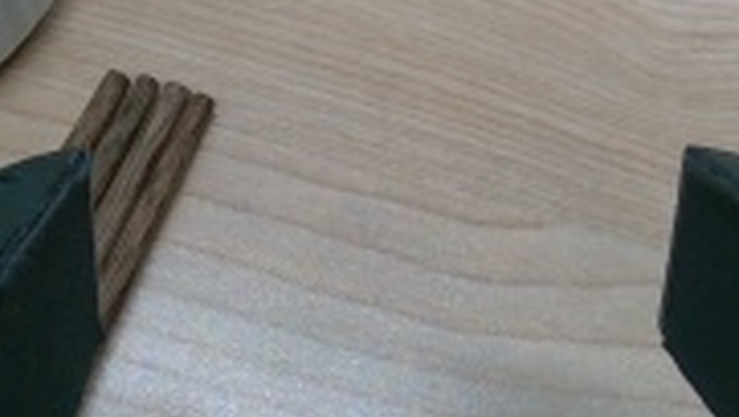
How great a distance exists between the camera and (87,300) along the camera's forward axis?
90 mm

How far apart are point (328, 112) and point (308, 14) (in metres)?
0.02

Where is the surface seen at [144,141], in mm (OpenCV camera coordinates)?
(-38, -11, 146)

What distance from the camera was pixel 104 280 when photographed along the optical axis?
0.441 ft

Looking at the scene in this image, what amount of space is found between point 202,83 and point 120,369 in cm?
5.3

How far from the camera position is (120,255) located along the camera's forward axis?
136mm

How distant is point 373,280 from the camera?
0.465ft

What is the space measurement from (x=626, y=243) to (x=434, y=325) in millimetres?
35

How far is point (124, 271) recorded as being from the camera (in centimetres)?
13.5

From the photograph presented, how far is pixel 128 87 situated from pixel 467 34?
0.06 meters

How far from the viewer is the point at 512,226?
14.8 cm

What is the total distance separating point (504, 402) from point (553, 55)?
0.07 meters

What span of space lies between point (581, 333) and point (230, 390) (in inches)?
2.13

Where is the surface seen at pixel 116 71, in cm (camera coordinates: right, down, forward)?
(-4.4, -2.4, 15.1)

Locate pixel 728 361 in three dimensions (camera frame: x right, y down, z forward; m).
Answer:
(0.035, 0.015, 0.090)

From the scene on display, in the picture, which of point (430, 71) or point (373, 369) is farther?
point (430, 71)

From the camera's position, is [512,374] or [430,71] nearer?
[512,374]

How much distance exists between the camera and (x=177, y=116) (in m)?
0.15

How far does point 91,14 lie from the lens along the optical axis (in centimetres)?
16.2

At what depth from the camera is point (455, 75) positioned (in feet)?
0.53
